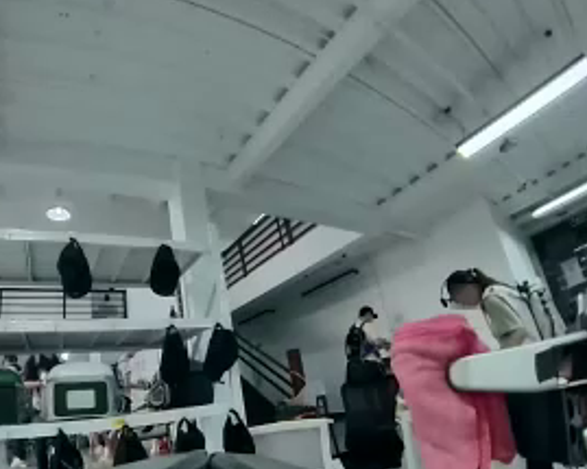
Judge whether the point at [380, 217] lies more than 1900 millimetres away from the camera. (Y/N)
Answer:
Y
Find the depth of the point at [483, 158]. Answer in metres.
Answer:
It's roughly 3.598 metres from the lens.
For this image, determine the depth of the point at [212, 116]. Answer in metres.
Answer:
Depth: 2.315 metres.
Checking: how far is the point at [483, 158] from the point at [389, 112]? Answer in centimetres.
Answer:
Estimated: 155.4 centimetres.
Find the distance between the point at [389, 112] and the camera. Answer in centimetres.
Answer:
About 273.3 centimetres from the camera.
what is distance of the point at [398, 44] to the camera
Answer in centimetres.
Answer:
Roughly 217.8 centimetres.
